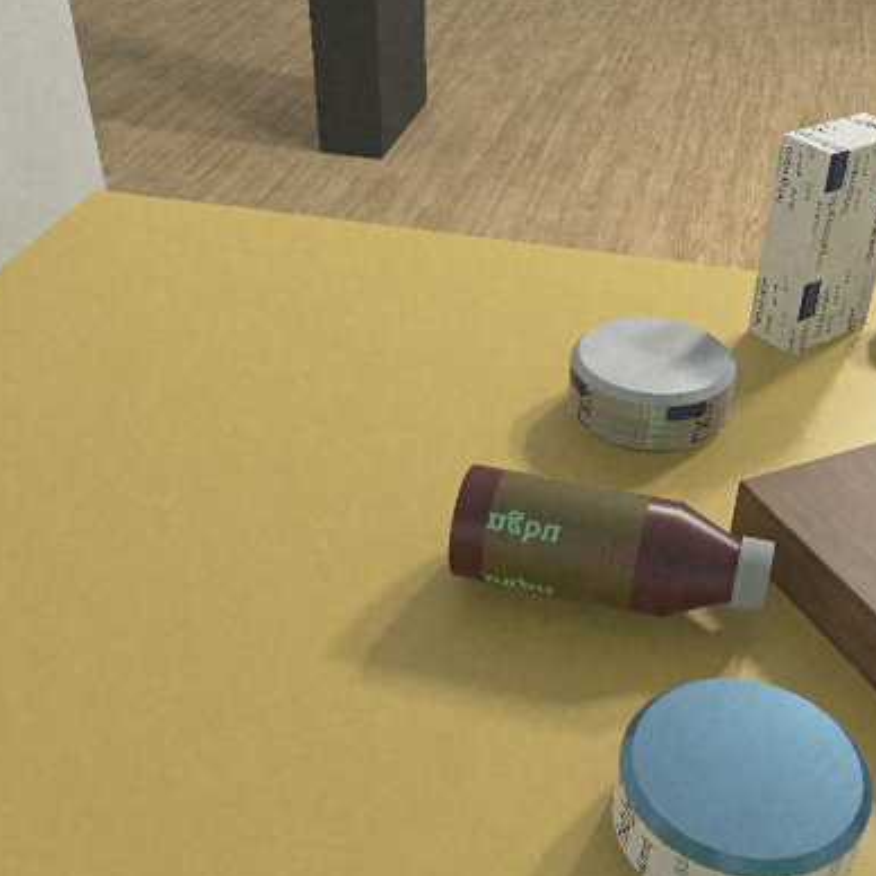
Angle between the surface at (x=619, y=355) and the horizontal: 0 deg
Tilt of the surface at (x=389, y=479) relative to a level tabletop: 0 deg
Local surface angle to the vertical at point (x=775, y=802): 90 deg
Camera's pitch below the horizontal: 35 deg
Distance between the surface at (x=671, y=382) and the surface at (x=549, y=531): 14.3 cm
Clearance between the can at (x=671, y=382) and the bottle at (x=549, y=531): 8.0 cm
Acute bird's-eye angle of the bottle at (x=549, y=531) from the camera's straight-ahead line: 72 deg
